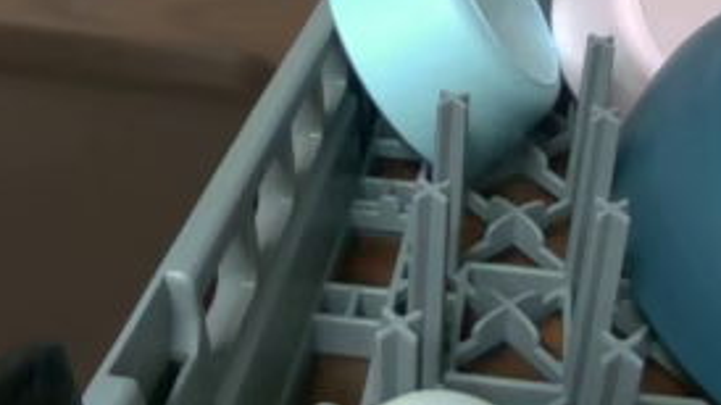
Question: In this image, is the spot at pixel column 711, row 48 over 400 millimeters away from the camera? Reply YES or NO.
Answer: NO.

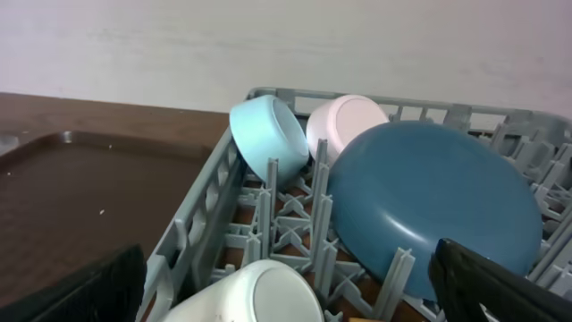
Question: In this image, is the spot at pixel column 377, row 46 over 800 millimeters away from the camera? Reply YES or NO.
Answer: NO.

